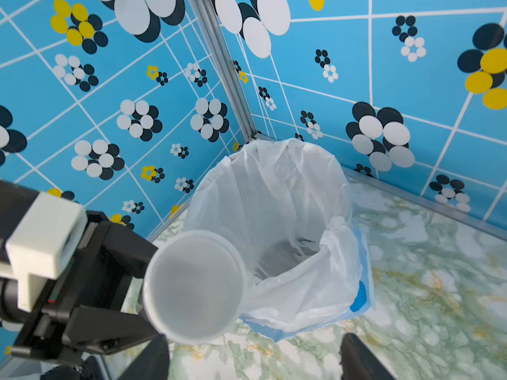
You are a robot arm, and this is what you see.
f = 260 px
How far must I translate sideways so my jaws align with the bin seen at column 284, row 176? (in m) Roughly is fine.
right: 0.06
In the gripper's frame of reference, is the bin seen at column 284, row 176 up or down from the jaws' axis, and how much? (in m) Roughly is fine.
down: 0.07
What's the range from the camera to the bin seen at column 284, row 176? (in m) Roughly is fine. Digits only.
0.44
